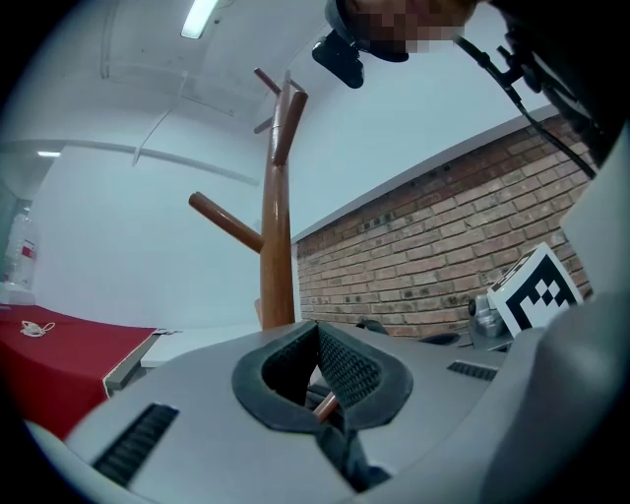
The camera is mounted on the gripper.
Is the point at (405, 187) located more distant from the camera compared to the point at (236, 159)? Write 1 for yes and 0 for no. 0
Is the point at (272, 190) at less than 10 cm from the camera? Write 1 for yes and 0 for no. 0
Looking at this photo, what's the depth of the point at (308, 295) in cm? 115.7 cm
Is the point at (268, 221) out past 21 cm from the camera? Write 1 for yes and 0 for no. 0
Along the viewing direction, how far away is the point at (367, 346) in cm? 6.8 cm
